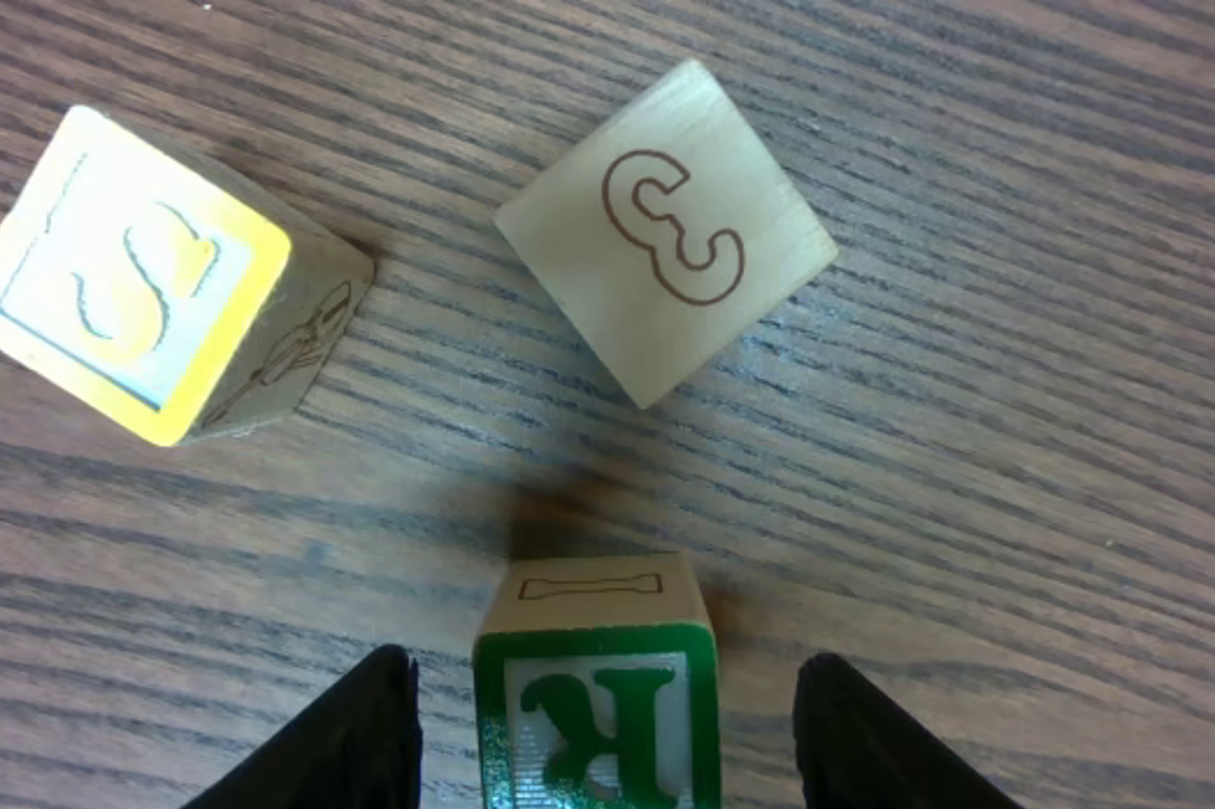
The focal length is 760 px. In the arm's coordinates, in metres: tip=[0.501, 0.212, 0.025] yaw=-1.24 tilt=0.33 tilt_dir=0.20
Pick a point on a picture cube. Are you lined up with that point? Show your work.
Picture cube: at (593, 659)
Going straight down, the gripper lands at: (623, 692)
Gap right in the picture ≈ -0.004 m
Gap up in the picture ≈ 0.008 m
Picture right, in the arm's axes = (cos(yaw), sin(yaw)) = (cos(-1.24), sin(-1.24)) = (0.325, -0.946)
Picture up, in the arm's axes = (-sin(yaw), cos(yaw)) = (0.946, 0.325)
Move = gap right × picture right + gap up × picture up = -0.004 × (0.325, -0.946) + 0.008 × (0.946, 0.325) = (0.006, 0.006) m
Goal = tip + move = (0.501, 0.212) + (0.006, 0.006) = (0.507, 0.218) m
Distance to move = √(0.006² + 0.006²) = 0.008 m
Lined up (within 0.02 m)? 0.008 < 0.02, so yes
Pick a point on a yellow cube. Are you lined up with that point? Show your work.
Yellow cube: at (163, 289)
Going straight down, the gripper lands at: (623, 692)
Gap right in the picture ≈ -0.054 m
Gap up in the picture ≈ 0.049 m
Picture right, in the arm's axes = (cos(yaw), sin(yaw)) = (cos(-1.24), sin(-1.24)) = (0.325, -0.946)
Picture up, in the arm's axes = (-sin(yaw), cos(yaw)) = (0.946, 0.325)
Move = gap right × picture right + gap up × picture up = -0.054 × (0.325, -0.946) + 0.049 × (0.946, 0.325) = (0.029, 0.067) m
Goal = tip + move = (0.501, 0.212) + (0.029, 0.067) = (0.530, 0.279) m
Distance to move = √(0.029² + 0.067²) = 0.073 m
Lined up (within 0.02 m)? 0.073 ≥ 0.02, so no
